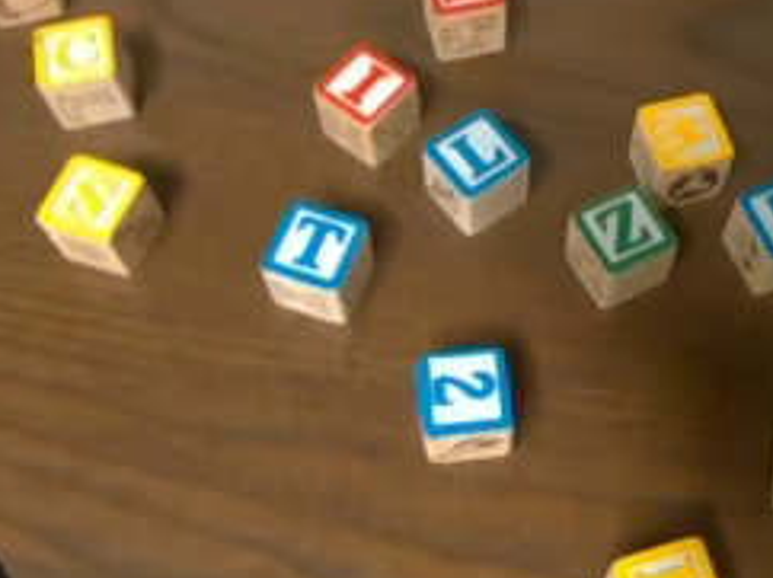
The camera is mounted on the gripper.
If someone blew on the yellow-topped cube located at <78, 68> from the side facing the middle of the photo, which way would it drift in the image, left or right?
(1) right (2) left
2
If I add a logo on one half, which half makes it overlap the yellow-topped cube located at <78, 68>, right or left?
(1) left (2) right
1
